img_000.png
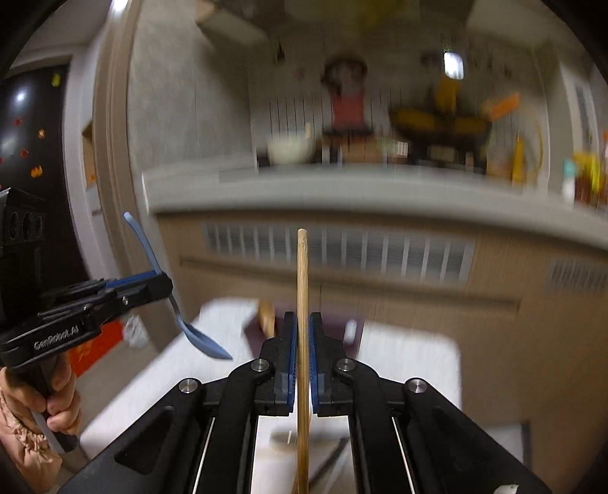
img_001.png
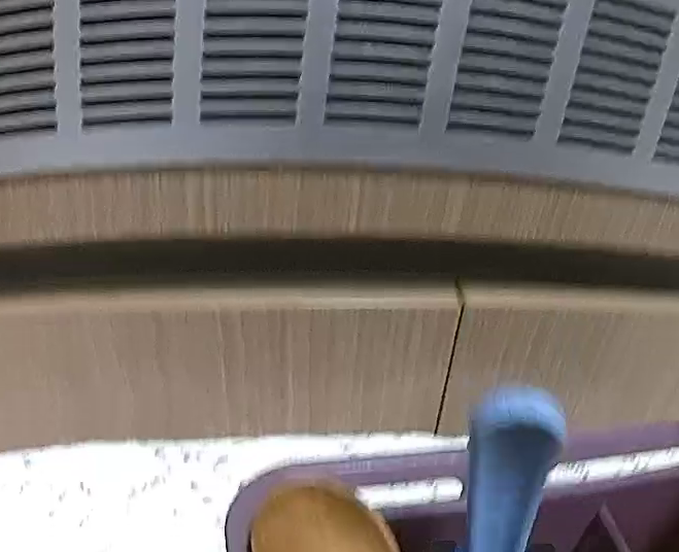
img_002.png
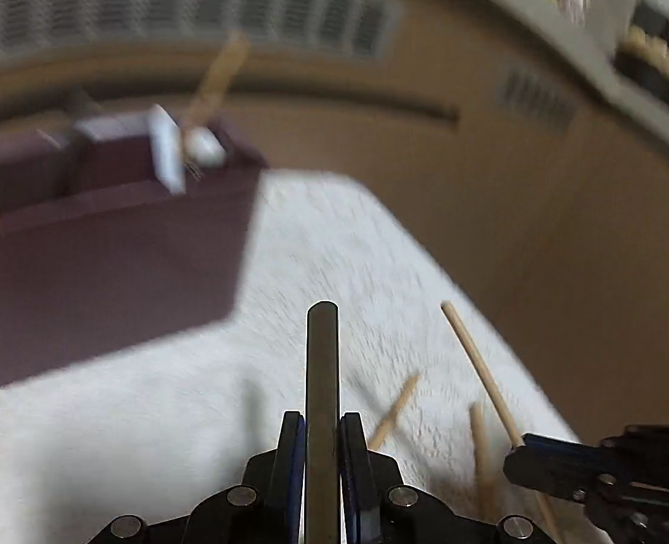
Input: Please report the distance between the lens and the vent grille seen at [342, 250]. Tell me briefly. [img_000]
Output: Looks like 43 centimetres.
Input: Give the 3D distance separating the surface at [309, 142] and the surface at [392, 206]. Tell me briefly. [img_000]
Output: Just about 25 centimetres.
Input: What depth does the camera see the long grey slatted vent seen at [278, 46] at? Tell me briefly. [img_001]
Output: 18 centimetres or so.
